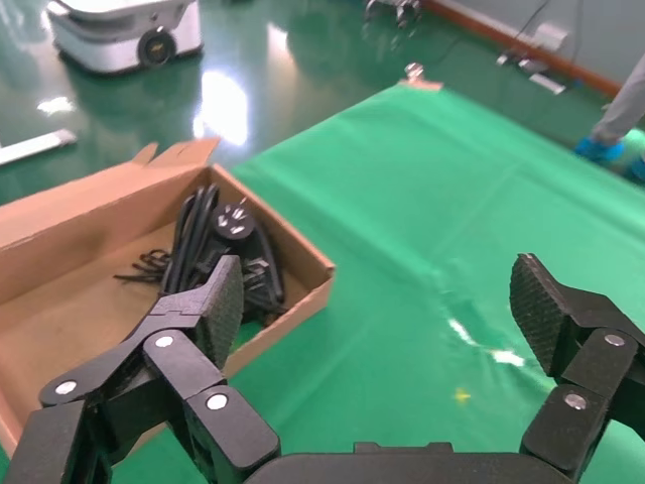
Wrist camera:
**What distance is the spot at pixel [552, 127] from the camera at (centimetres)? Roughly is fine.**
Roughly 228 centimetres from the viewpoint.

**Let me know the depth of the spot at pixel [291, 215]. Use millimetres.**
484 millimetres.

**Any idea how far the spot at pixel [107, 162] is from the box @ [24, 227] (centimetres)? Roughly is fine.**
Straight line: 138 centimetres.

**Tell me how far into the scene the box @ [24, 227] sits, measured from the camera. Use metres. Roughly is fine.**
0.38 metres from the camera.

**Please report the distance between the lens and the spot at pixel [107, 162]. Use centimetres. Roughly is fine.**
Somewhere near 163 centimetres.

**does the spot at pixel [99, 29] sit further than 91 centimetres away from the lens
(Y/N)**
Y

